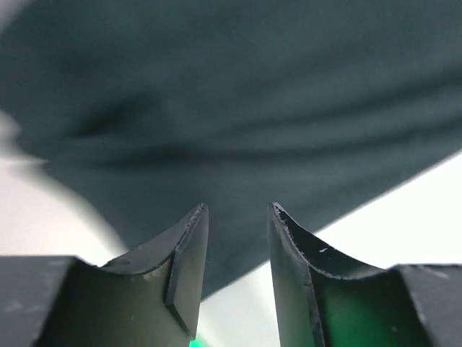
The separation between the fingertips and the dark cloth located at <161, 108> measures 3.6 in.
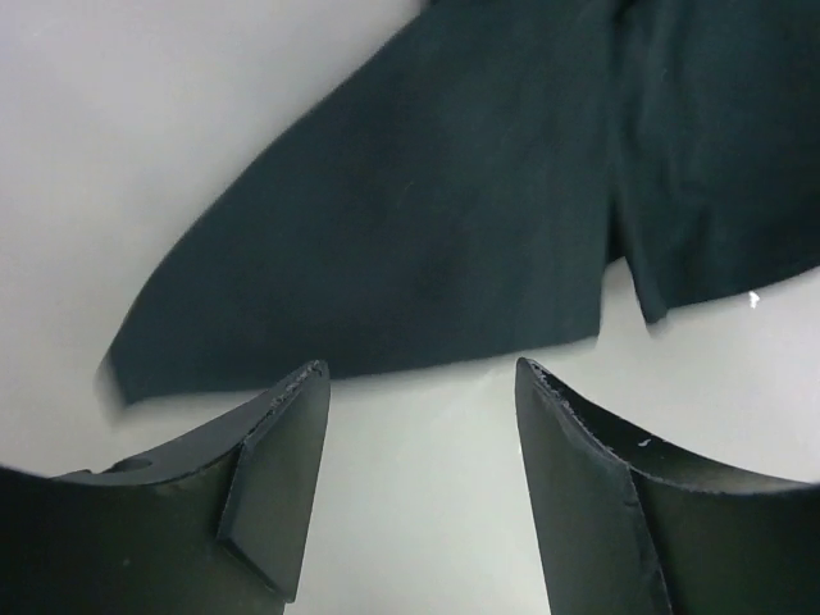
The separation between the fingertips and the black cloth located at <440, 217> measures 2.7 in.
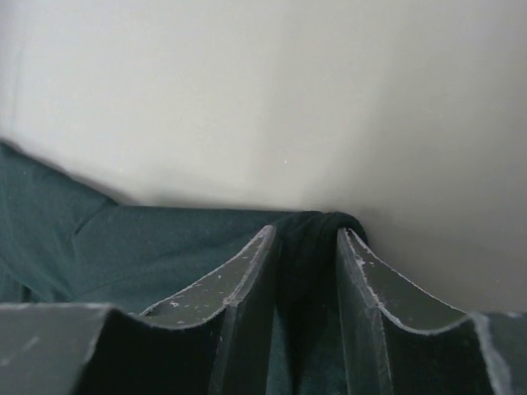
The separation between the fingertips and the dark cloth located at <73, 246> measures 7.2 in.
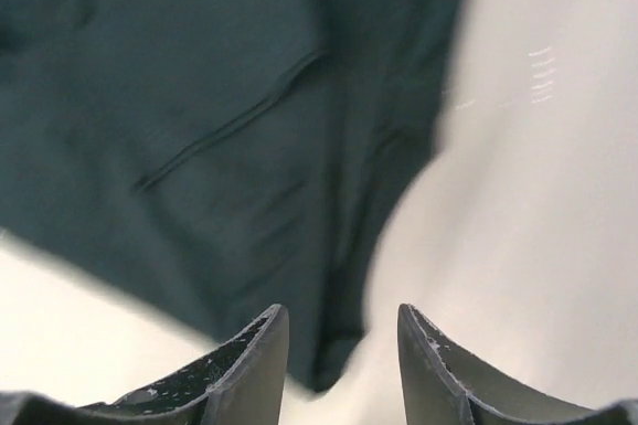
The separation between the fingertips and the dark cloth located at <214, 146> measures 7.1 in.
